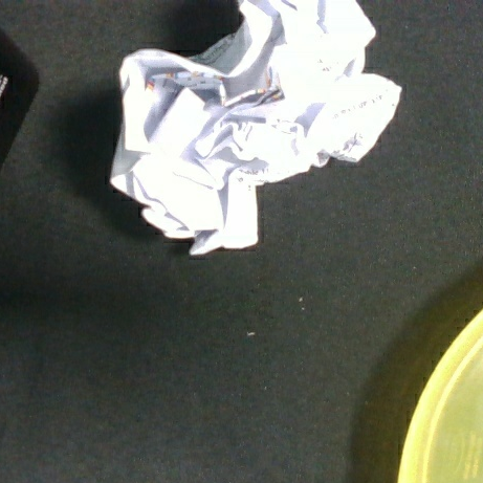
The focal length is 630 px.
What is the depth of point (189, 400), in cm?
23.2
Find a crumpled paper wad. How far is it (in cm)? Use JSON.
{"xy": [245, 126], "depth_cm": 19.0}
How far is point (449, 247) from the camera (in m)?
0.230
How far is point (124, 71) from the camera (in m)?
0.169
